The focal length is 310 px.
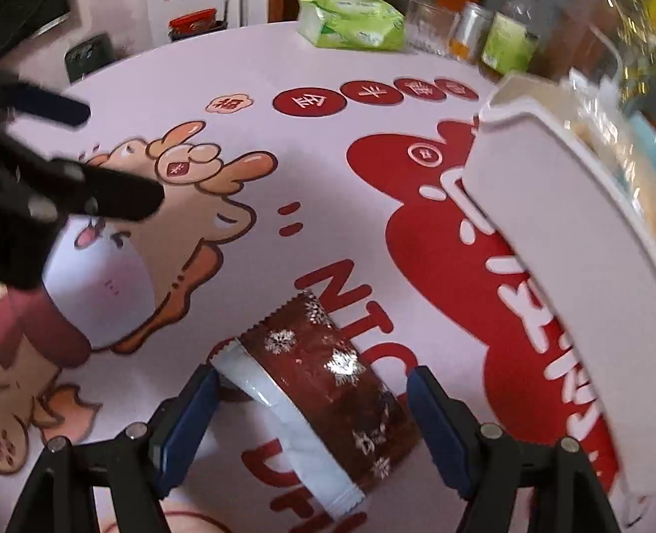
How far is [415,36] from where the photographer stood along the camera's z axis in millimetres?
383

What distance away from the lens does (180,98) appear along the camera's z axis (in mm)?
221

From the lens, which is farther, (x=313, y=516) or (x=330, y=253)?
(x=330, y=253)

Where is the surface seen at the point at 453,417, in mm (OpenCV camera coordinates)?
(38, 44, 76)

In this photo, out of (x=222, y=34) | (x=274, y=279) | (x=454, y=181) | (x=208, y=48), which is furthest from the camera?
(x=222, y=34)

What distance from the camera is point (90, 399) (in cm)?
9.7

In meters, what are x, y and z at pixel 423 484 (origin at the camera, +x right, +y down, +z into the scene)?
(0.043, 0.093, 0.101)

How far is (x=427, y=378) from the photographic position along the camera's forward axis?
0.319 ft

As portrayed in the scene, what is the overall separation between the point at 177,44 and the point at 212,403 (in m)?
0.464

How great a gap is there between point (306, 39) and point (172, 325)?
402 mm

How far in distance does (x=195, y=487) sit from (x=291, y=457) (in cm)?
4.3

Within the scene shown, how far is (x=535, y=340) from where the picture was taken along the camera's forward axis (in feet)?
0.475

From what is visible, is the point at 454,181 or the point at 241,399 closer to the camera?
the point at 241,399

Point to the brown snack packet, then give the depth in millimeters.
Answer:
[332, 368], 112 millimeters

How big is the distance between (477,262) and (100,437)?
0.717ft

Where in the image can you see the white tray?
(575,225)

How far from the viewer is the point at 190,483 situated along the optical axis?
89 mm

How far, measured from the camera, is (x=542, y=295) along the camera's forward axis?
161 millimetres

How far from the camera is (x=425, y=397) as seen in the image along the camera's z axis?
9.1cm
